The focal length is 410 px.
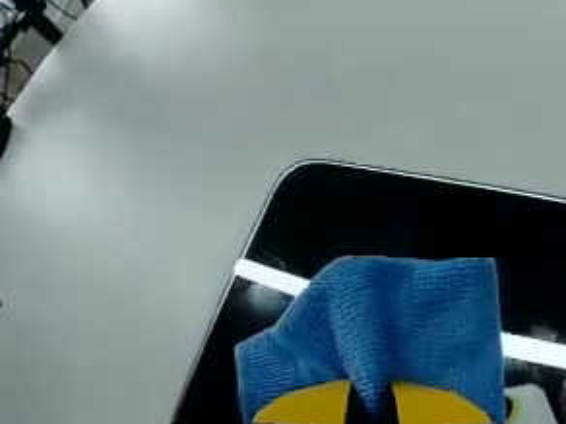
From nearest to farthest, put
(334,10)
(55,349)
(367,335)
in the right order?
(367,335) → (55,349) → (334,10)

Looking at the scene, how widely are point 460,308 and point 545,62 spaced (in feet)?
0.459

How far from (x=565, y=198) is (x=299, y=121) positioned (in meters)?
0.137

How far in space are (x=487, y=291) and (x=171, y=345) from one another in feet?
0.473

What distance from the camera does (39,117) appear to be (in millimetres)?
462

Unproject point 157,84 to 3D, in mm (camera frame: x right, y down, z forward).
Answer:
(-105, -103, 314)

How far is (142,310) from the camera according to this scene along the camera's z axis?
0.669 ft

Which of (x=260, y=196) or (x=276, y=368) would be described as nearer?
(x=276, y=368)

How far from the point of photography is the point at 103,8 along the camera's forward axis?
0.596 meters

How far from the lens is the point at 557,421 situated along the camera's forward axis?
0.311 feet

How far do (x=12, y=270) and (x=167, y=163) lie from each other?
19.7 cm

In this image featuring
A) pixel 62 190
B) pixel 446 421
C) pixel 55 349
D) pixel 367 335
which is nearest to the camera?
pixel 446 421

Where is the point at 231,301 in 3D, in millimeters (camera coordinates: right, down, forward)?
(-23, 39, 177)

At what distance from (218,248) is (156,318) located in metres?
0.049

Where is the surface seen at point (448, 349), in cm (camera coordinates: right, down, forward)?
(4.5, 3.9, 10.2)

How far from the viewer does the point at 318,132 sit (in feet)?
0.666

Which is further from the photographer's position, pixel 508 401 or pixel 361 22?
pixel 361 22

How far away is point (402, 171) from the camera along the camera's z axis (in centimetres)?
16.9

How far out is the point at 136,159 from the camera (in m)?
0.272

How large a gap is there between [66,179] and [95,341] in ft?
0.551

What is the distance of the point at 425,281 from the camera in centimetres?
10.7

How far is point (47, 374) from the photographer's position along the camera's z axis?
221mm

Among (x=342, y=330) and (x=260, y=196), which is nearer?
(x=342, y=330)
